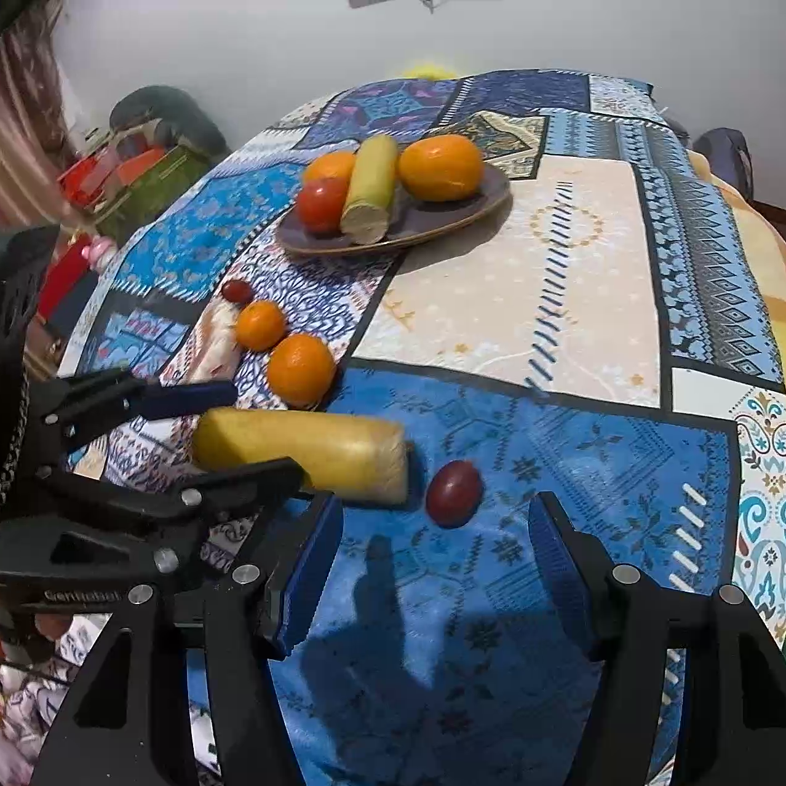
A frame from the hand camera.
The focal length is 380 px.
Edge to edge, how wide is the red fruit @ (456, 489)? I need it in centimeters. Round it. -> Approximately 2 cm.
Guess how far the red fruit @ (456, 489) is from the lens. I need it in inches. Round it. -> Estimated at 6 in.
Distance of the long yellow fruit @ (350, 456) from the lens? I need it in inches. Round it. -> Maybe 6 in.
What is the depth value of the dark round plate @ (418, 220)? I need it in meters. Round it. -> Its depth is about 0.26 m.
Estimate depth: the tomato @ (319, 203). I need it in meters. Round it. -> I'd say 0.25 m.
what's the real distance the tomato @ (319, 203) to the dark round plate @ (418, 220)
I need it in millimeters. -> Roughly 77 mm.
